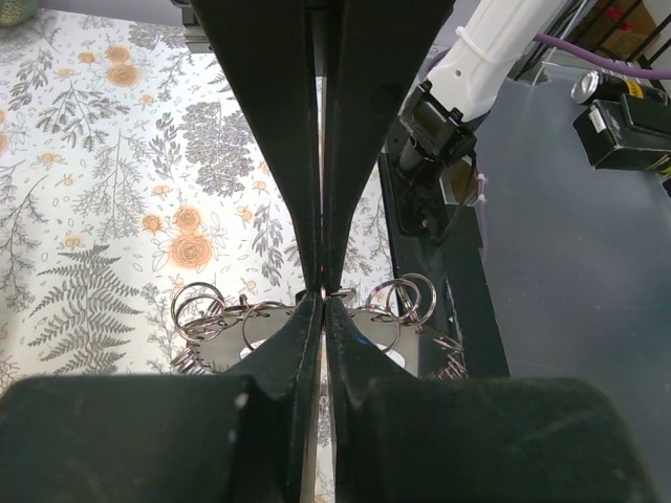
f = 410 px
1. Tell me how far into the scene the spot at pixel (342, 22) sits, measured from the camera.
7.8 centimetres
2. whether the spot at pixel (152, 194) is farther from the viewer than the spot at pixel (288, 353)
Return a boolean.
true
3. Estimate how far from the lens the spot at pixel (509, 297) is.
51.9 centimetres
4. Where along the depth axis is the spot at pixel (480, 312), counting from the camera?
49.7 centimetres
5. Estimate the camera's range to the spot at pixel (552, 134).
68.0 centimetres
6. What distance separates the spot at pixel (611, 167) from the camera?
66.7 centimetres
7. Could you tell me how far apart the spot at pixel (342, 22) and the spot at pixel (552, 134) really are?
72.5 centimetres
